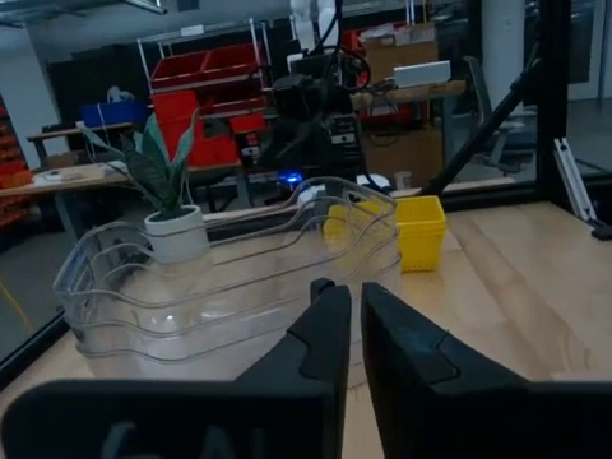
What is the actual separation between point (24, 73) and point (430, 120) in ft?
14.683

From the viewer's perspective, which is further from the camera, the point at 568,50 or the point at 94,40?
the point at 94,40

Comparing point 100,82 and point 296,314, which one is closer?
point 296,314

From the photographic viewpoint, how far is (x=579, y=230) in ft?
1.893

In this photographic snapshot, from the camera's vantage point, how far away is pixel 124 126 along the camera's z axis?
3894 mm

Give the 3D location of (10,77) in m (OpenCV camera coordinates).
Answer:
(-3.194, -1.652, 4.601)

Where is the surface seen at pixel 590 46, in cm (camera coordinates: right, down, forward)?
(303.0, -194.5, 422.1)

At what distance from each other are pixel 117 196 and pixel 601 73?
16.734ft

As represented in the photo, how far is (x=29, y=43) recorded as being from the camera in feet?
14.941

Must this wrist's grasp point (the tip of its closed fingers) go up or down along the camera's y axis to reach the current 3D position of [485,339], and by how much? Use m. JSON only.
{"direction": "down", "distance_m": 0.084}

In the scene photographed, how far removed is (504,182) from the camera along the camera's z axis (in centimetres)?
76.7

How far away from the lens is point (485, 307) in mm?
429

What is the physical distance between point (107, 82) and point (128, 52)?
0.392 metres

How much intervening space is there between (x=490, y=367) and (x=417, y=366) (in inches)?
0.43

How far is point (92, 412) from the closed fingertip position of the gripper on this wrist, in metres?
0.082

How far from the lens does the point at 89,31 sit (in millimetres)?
4525

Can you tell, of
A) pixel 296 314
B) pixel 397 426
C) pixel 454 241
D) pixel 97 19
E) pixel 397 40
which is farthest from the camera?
pixel 97 19

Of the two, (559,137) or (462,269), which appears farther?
(559,137)

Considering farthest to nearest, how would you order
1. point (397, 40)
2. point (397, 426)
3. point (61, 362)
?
point (397, 40)
point (61, 362)
point (397, 426)

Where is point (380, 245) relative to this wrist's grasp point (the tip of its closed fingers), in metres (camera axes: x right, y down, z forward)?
(0.042, -0.008, 0.205)

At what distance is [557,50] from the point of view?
626 millimetres

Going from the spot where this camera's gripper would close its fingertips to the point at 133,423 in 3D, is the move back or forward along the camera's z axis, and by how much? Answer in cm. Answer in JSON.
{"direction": "back", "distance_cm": 7.5}

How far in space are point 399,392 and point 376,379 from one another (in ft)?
0.046

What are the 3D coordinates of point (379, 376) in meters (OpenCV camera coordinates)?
(0.016, 0.031, 0.086)

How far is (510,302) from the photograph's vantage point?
1.418ft

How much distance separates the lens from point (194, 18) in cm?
441.9

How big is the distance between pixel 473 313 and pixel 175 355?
0.301m
